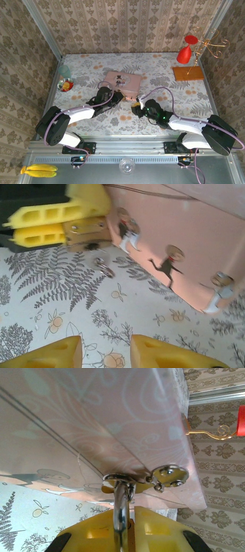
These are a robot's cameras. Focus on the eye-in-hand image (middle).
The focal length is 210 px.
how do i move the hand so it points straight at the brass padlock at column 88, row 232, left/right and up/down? 0.4 in left and 1.4 in up.
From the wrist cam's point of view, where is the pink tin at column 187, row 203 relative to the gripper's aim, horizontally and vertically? The move is 1.7 in right and 2.2 in up.
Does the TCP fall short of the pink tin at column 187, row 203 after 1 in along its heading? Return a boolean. True
